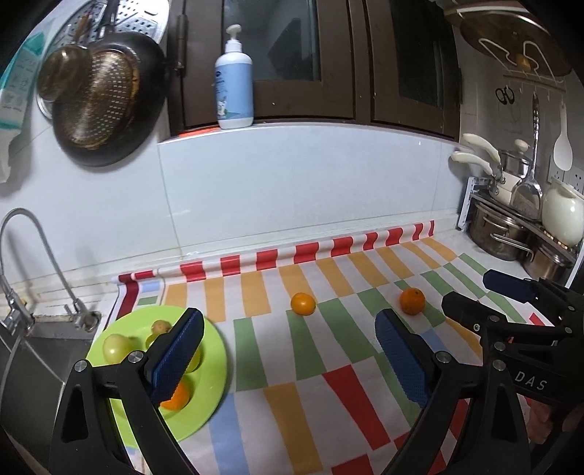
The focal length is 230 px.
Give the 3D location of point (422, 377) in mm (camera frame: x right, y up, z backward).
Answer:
(47, -46, -60)

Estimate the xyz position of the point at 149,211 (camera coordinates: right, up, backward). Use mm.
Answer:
(-233, 62, -318)

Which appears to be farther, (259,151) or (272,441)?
(259,151)

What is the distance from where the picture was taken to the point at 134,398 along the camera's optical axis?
0.045 meters

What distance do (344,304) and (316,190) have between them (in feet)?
0.652

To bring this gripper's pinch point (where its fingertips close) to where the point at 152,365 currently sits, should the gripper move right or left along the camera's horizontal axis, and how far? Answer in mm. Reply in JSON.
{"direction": "left", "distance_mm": 50}

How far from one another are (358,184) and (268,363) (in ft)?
1.112

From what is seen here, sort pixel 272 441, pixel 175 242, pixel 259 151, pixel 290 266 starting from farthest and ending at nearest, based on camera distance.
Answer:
pixel 290 266, pixel 175 242, pixel 259 151, pixel 272 441

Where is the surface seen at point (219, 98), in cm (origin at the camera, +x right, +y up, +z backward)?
(-10.9, 23.2, -27.8)

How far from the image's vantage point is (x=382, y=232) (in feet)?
1.441

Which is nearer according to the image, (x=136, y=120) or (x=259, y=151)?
(x=136, y=120)

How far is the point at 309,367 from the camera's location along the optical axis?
23.6cm

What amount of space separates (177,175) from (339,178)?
0.276 metres

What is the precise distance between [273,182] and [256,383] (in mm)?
295

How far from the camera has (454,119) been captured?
0.443m

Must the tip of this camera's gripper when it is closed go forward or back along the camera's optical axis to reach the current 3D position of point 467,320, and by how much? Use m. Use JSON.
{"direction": "back", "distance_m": 0.030}

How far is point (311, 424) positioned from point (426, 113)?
2.178ft

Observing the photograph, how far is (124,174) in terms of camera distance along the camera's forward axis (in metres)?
0.273

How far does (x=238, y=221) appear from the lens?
0.374 metres

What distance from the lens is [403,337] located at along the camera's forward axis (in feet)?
0.267

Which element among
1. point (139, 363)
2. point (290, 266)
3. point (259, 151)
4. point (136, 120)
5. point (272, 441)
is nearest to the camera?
point (139, 363)

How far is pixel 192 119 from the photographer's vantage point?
0.322 m

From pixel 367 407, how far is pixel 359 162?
383 mm

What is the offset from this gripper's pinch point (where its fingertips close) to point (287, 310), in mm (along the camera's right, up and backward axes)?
(-3, -55, -189)

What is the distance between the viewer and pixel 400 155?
0.391 meters

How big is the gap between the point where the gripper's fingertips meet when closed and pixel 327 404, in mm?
148

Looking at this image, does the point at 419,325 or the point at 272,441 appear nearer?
the point at 272,441
